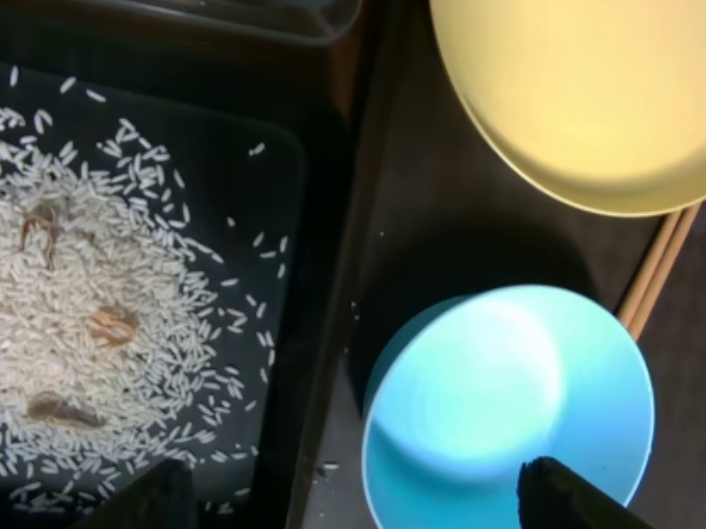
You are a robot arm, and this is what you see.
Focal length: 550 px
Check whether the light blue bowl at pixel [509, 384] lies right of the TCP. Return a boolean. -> True
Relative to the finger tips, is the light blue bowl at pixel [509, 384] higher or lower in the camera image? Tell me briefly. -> In the camera image, the light blue bowl at pixel [509, 384] appears higher than the finger tips.
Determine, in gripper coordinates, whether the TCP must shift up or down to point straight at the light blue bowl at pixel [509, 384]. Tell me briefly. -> Move down.
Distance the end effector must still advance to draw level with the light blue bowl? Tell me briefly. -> It's 0.136 m.
